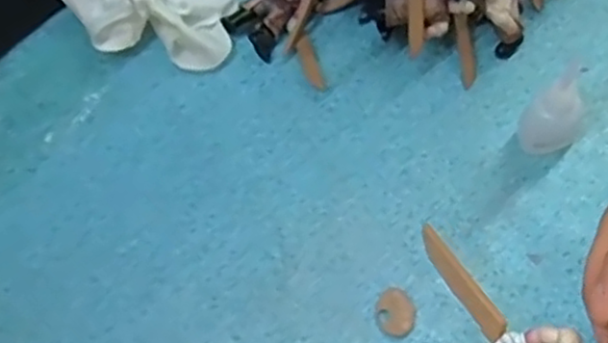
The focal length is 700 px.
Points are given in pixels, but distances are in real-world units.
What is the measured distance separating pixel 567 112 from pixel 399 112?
0.339ft

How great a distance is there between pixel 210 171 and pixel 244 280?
2.63 inches

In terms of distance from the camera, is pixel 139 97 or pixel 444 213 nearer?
pixel 444 213

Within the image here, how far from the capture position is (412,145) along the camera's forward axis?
400mm

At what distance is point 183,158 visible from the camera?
423 millimetres

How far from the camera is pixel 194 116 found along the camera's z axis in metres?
0.429

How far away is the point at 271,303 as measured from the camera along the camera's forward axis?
1.270 ft

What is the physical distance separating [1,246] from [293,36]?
19.8 cm

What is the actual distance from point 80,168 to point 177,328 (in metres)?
0.111

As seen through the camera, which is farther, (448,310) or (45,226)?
(45,226)

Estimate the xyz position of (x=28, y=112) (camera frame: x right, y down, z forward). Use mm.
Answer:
(-157, -36, 452)

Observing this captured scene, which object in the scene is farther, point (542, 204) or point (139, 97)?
point (139, 97)

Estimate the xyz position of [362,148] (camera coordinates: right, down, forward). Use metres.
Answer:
(0.034, -0.013, 0.405)

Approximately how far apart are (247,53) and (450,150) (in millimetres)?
137

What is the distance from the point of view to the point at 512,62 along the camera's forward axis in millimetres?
405

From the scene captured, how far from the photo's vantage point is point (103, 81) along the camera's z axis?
1.467ft

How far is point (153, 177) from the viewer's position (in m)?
0.423

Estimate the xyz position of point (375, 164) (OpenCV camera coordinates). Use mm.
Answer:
(42, -4, 401)

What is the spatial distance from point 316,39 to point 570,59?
0.509 ft

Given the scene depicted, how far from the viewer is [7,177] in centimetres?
44.1

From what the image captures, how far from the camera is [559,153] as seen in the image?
0.383m
